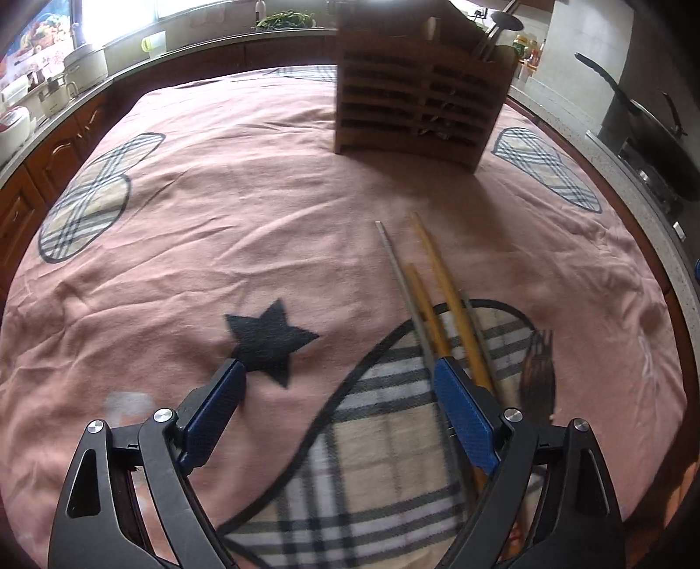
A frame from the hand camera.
| nearest to cam (the spot at pixel 176,422|the spot at pixel 448,105) | the spot at pixel 176,422 |
| nearest to cam (the spot at pixel 435,128|the spot at pixel 436,70) | the spot at pixel 436,70 |
| nearest to cam (the spot at pixel 523,156|the spot at pixel 479,303) | the spot at pixel 479,303 |
| depth of the spot at pixel 140,110 | 32 centimetres |
| Euclidean the spot at pixel 523,156–the spot at pixel 176,422 | 43 centimetres |
| measured distance the spot at pixel 140,110 to the spot at pixel 435,128 | 50 centimetres |
| Distance (the spot at pixel 479,303, the spot at pixel 436,70) | 18 centimetres |
